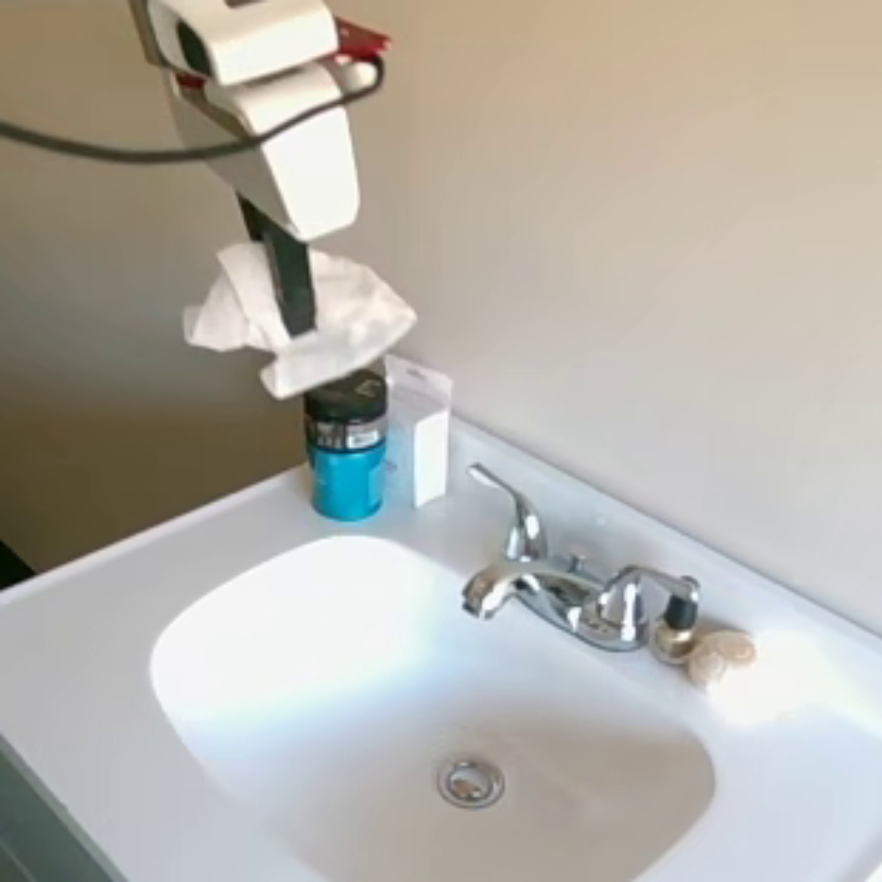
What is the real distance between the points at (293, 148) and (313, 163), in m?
0.012
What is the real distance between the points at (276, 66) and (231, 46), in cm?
2.2
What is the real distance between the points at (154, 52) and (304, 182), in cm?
10.9
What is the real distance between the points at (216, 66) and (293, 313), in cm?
18.0
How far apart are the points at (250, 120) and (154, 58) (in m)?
0.087
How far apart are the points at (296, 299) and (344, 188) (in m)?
0.125
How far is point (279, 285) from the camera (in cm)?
64.5
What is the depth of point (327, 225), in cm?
54.1
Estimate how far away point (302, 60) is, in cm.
50.8
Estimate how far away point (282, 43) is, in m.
0.501
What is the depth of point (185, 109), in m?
0.654
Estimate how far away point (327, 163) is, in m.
0.526
